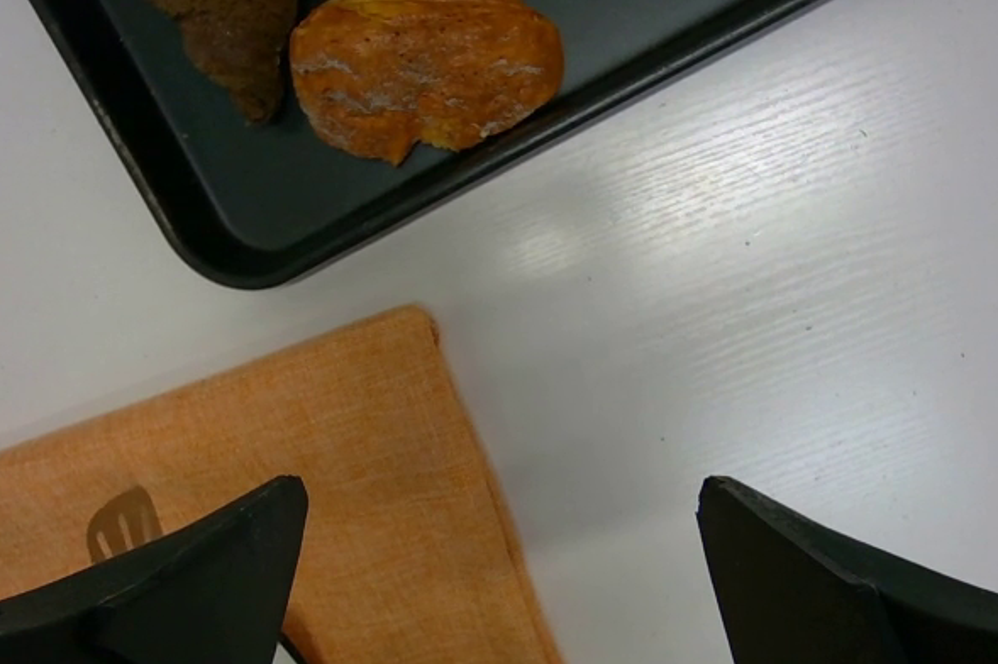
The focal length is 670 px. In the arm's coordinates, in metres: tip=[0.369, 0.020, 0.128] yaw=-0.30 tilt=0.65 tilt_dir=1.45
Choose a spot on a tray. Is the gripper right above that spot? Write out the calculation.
Tray: at (256, 204)
Going straight down, the gripper lands at: (548, 372)
Gap right in the image ~ -0.125 m
Gap up in the image ~ 0.072 m
Image right, in the arm's axes = (cos(yaw), sin(yaw)) = (cos(-0.30), sin(-0.30)) = (0.955, -0.296)
Image up, in the arm's axes = (-sin(yaw), cos(yaw)) = (0.296, 0.955)
Move = gap right * image right + gap up * image up = -0.125 * (0.955, -0.296) + 0.072 * (0.296, 0.955) = (-0.098, 0.106) m
Target = tip + move = (0.369, 0.020) + (-0.098, 0.106) = (0.271, 0.126) m
Length of the move = sqrt((-0.098)**2 + 0.106**2) = 0.144 m
Lined up (within 0.02 m)? 0.144 >= 0.02, so no
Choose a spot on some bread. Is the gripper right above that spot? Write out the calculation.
Bread: at (441, 65)
Going straight down, the gripper lands at: (548, 372)
Gap right in the image ~ -0.038 m
Gap up in the image ~ 0.118 m
Image right, in the arm's axes = (cos(yaw), sin(yaw)) = (cos(-0.30), sin(-0.30)) = (0.955, -0.296)
Image up, in the arm's axes = (-sin(yaw), cos(yaw)) = (0.296, 0.955)
Move = gap right * image right + gap up * image up = -0.038 * (0.955, -0.296) + 0.118 * (0.296, 0.955) = (-0.001, 0.124) m
Target = tip + move = (0.369, 0.020) + (-0.001, 0.124) = (0.368, 0.144) m
Length of the move = sqrt((-0.001)**2 + 0.124**2) = 0.124 m
Lined up (within 0.02 m)? 0.124 >= 0.02, so no
